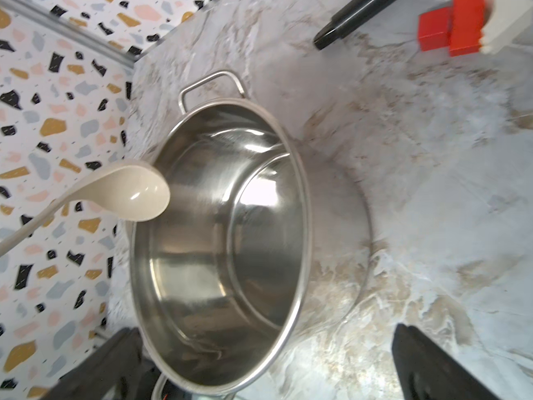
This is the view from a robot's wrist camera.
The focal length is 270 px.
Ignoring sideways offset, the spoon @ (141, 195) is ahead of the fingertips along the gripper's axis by 179 millimetres.
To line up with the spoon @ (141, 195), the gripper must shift left.
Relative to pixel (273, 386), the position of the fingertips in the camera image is higher.
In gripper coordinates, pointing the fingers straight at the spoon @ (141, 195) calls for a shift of 132 millimetres to the left and 45 millimetres down.
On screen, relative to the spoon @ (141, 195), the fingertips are lower.
